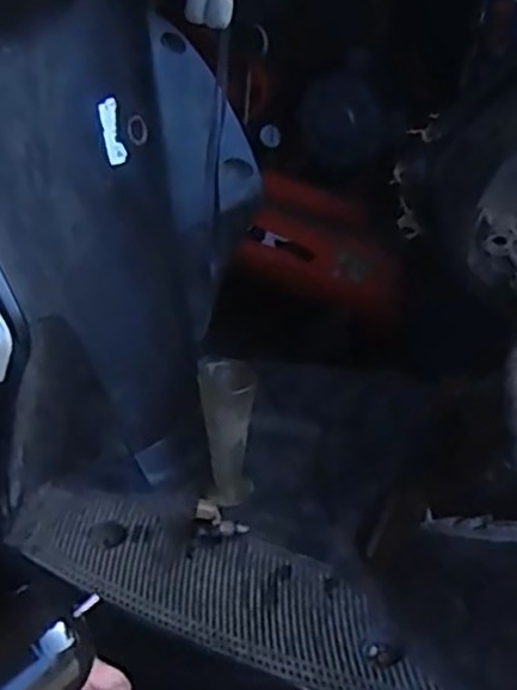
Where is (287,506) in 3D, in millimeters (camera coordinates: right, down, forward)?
(28, 149, 734)

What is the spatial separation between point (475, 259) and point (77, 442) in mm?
401

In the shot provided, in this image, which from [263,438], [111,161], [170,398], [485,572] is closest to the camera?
[485,572]

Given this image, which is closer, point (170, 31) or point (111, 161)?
point (111, 161)

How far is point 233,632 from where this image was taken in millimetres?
610

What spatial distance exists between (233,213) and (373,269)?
46.8 centimetres

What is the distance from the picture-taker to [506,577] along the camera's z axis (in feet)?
1.676

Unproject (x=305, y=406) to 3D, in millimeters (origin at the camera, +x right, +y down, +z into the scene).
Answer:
(51, 65, 840)

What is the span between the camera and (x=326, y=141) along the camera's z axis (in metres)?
1.267

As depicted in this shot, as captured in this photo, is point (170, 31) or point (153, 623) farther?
point (170, 31)

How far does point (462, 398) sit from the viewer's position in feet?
2.450

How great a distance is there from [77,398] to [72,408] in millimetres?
13

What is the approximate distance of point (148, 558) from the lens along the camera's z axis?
0.681m

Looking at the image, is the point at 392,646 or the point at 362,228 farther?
the point at 362,228

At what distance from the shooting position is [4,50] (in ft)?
1.830

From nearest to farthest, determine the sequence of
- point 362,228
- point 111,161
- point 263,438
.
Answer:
point 111,161 < point 263,438 < point 362,228

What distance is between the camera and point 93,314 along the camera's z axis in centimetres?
68.2

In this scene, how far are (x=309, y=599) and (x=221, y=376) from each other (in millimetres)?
204

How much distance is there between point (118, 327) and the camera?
2.286 feet

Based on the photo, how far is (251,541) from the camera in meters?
0.686

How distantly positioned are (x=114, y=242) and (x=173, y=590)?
0.963 feet

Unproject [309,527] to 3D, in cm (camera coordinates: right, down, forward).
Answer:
(4.7, 16.0, 69.8)

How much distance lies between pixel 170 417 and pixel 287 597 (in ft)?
0.674
